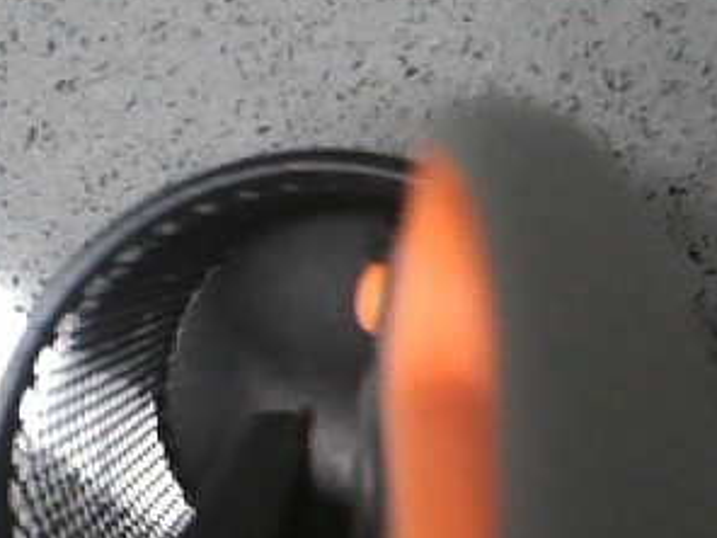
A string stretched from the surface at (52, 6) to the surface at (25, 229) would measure 1.9in.
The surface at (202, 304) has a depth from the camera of 9.4in.
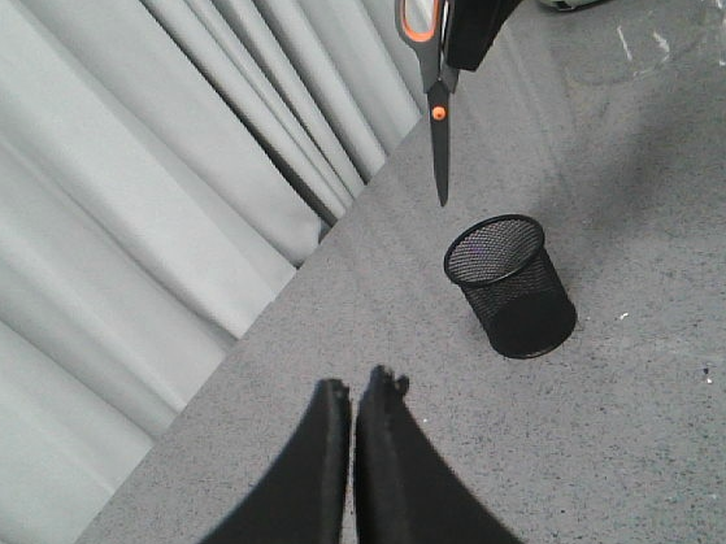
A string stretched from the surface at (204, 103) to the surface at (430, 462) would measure 29.9in.
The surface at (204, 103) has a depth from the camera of 30.7in.
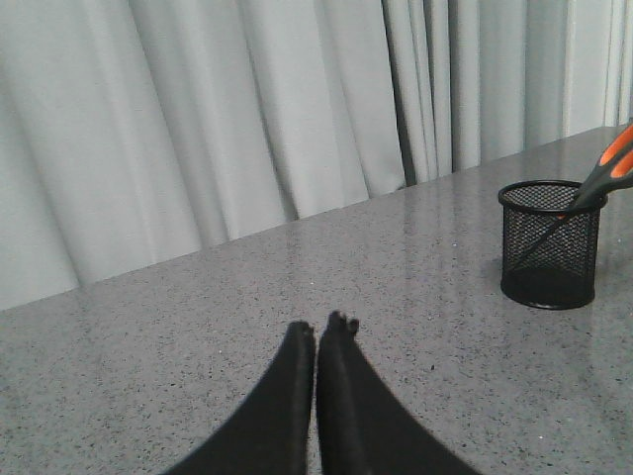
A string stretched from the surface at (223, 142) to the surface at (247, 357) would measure 12.3in.
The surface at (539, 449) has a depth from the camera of 12.0in.
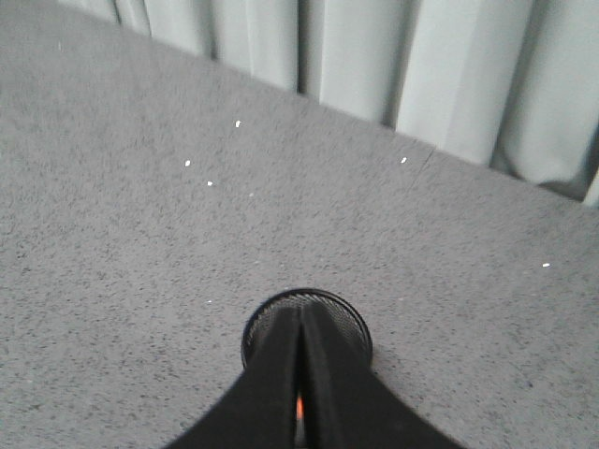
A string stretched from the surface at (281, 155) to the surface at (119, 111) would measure 9.2in.
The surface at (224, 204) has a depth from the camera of 20.4in.
